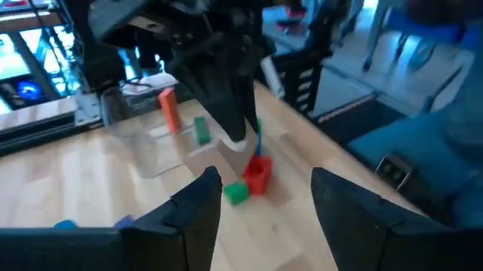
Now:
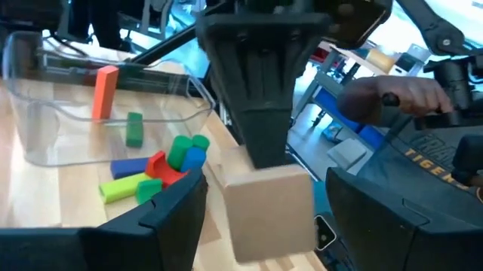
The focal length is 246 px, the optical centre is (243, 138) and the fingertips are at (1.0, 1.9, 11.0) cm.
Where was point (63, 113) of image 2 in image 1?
[147, 137]
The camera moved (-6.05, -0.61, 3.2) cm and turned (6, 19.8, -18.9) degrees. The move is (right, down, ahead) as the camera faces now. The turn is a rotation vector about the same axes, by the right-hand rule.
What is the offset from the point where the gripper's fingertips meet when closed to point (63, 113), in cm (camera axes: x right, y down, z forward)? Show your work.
Same point in image 1: (147, 137)
Lens distortion: small
With the camera's turn undone = (147, 137) rotated by (-6, -19.8, 18.9) degrees = (33, 111)
Shift in x = 33 - 63 = -30 px
Pixels from centre = 33 - 243 = -210 px
Depth = (focal length · move right - pixels from centre · move ahead) / shift = (246 · (-6.05) - (-210) · 3.2) / (-30) = (-1488.3 - (-672)) / (-30) = -816.3 / (-30) = 27.2 cm
Right of the camera ≈ -20.3 cm
Down from the camera ≈ -2.8 cm
Offset = (right, down, depth) - fingertips = (-20.3, -2.8, 27.2) - (1.0, 1.9, 11.0) = (-21.3, -4.7, 16.2) cm
Between the fingers? no
